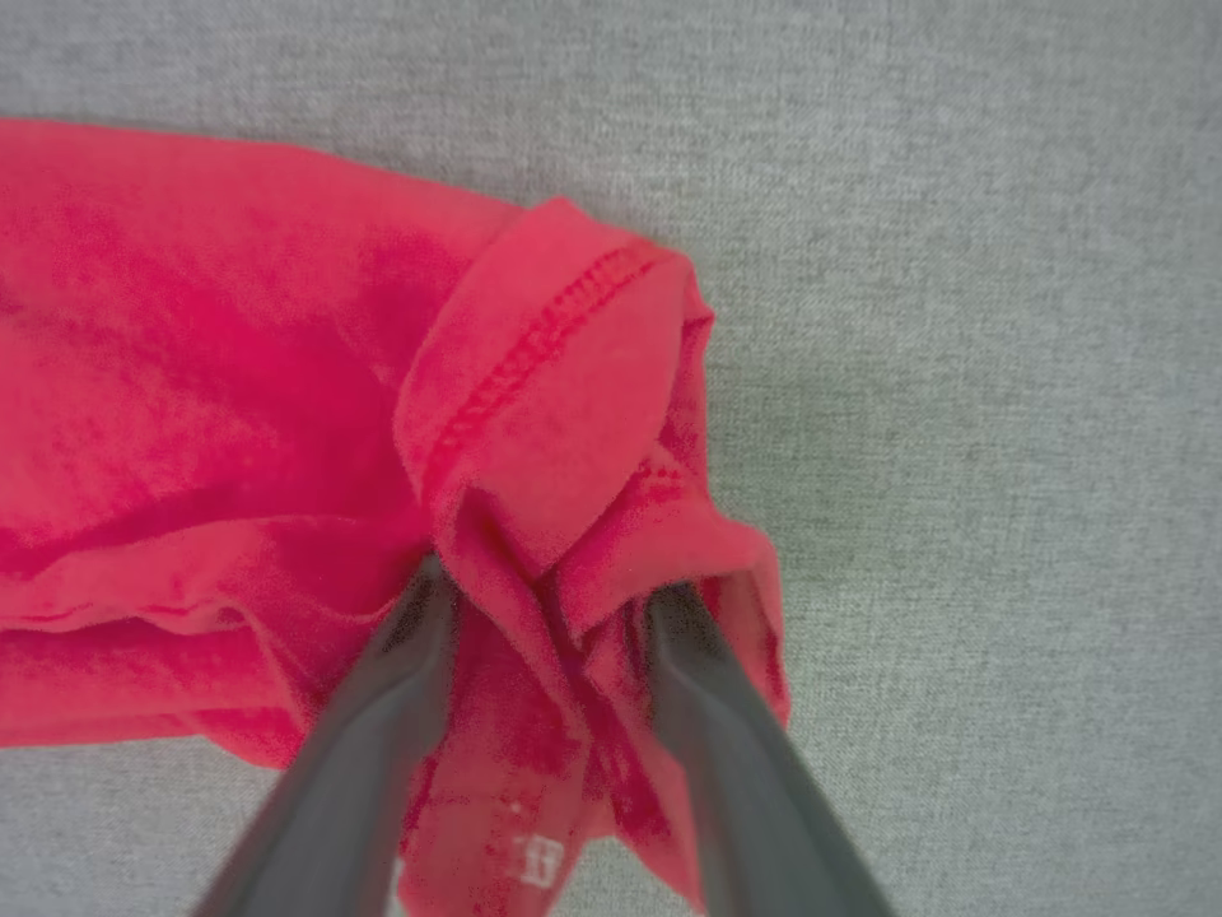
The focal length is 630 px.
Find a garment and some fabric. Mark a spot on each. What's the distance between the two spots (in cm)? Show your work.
Garment: at (153, 373), depth ≈ 12.3 cm
Fabric: at (996, 199), depth ≈ 11.8 cm
Offset in the image plane ≈ 16.7 cm
Depth offset = 12.3 − 11.8 = 0.5 cm
Distance = √(offset in the image plane² + depth offset²) = √(16.7² + 0.5²) = 16.7 cm
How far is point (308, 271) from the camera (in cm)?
11.5
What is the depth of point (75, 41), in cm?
11.1
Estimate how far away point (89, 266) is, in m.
0.12
